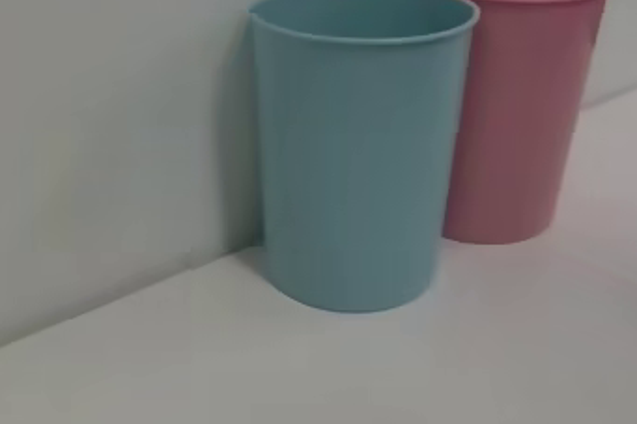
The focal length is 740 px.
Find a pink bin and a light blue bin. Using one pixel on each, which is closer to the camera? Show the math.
Pink bin: at (533, 42), depth ≈ 56.8 cm
Light blue bin: at (355, 113), depth ≈ 49.7 cm
Depths: 49.7 < 56.8
Answer: light blue bin
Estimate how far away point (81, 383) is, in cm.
53.1
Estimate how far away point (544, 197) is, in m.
0.66
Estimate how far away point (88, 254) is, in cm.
58.3
